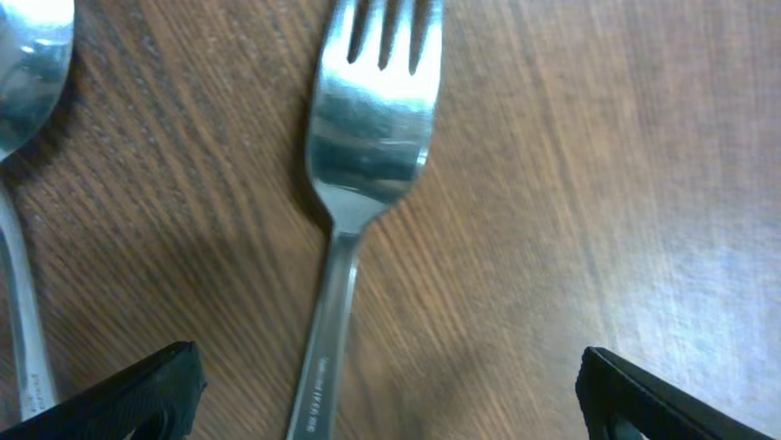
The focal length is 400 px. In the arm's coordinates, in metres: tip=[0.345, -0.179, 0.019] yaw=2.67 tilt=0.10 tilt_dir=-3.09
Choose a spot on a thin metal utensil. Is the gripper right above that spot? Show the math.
Thin metal utensil: at (372, 103)
Going straight down, the gripper lands at: (378, 299)
Gap right in the picture ≈ -0.002 m
Gap up in the picture ≈ 0.059 m
Picture right, in the arm's axes = (cos(yaw), sin(yaw)) = (cos(2.67), sin(2.67)) = (-0.891, 0.454)
Picture up, in the arm's axes = (-sin(yaw), cos(yaw)) = (-0.454, -0.891)
Move = gap right * picture right + gap up * picture up = -0.002 * (-0.891, 0.454) + 0.059 * (-0.454, -0.891) = (-0.025, -0.053) m
Goal = tip + move = (0.345, -0.179) + (-0.025, -0.053) = (0.320, -0.232) m
Length of the move = sqrt((-0.025)^2 + (-0.053)^2) = 0.059 m
Lined up (within 0.02 m)? 0.059 >= 0.02, so no
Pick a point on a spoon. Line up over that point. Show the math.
Spoon: at (37, 20)
Going straight down, the gripper lands at: (378, 299)
Gap right in the picture ≈ -0.069 m
Gap up in the picture ≈ 0.076 m
Picture right, in the arm's axes = (cos(yaw), sin(yaw)) = (cos(2.67), sin(2.67)) = (-0.891, 0.454)
Picture up, in the arm's axes = (-sin(yaw), cos(yaw)) = (-0.454, -0.891)
Move = gap right * picture right + gap up * picture up = -0.069 * (-0.891, 0.454) + 0.076 * (-0.454, -0.891) = (0.027, -0.099) m
Goal = tip + move = (0.345, -0.179) + (0.027, -0.099) = (0.372, -0.278) m
Length of the move = sqrt(0.027^2 + (-0.099)^2) = 0.103 m
Lined up before moving (within 0.02 m)? 0.103 >= 0.02, so no
